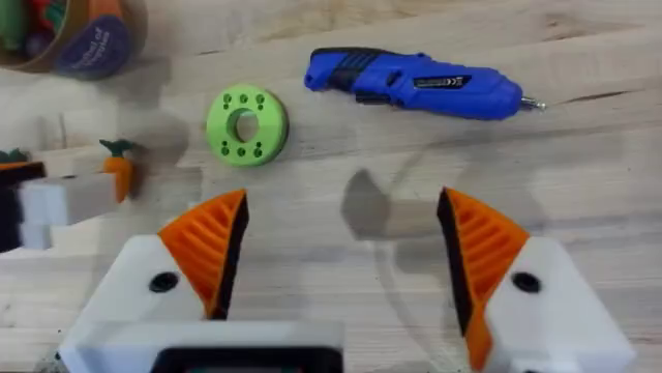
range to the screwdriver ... 34.7 cm
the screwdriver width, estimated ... 4.9 cm
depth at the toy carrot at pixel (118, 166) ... 43.3 cm
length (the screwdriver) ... 21.9 cm
